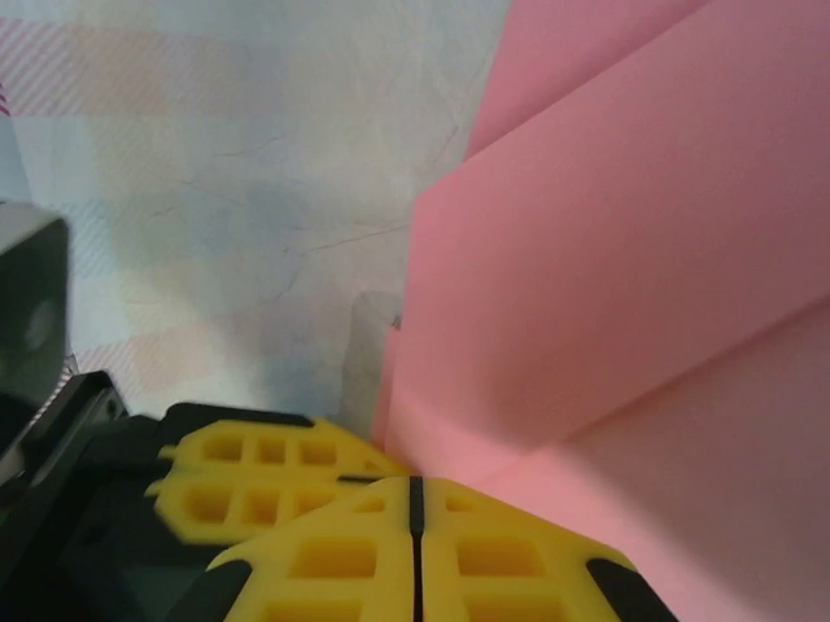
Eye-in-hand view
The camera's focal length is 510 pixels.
Input: Before grasping the pink paper near (650,227), what lateral and vertical alignment move is needed, in centimeters? Roughly is fine.
Output: right by 4 and up by 5
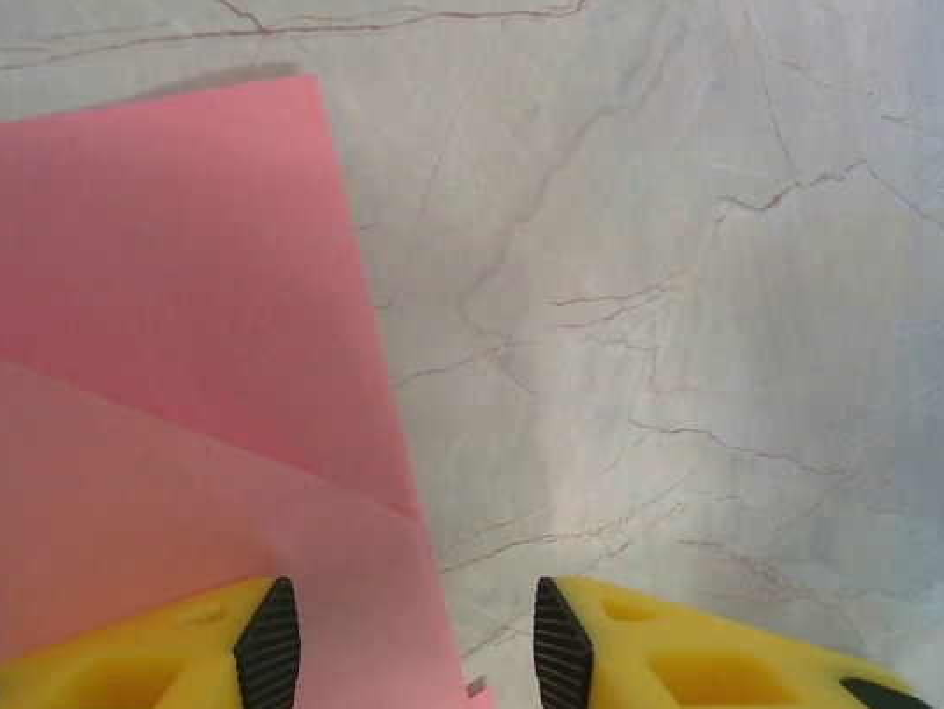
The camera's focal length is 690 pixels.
Input: Before grasping the paper near (125,409), what lateral and vertical alignment move is needed, in centimeters? Roughly is fine.
Output: left by 3 and up by 3
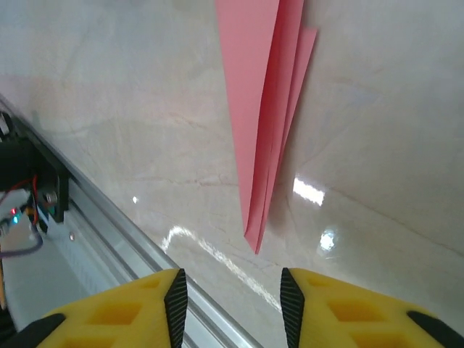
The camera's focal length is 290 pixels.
Input: Before grasping the salmon-pink paper sheet near (266,47), what lateral and vertical alignment move is needed, in centimeters? Roughly is fine.
Output: right by 1 and up by 7
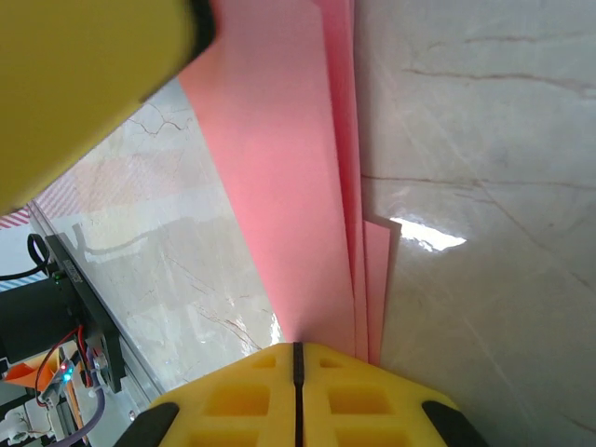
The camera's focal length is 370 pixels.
Input: Before grasping the pink paper near (377,237), what lateral and vertical alignment move is needed, in centimeters? Roughly is fine.
Output: right by 1 and up by 4
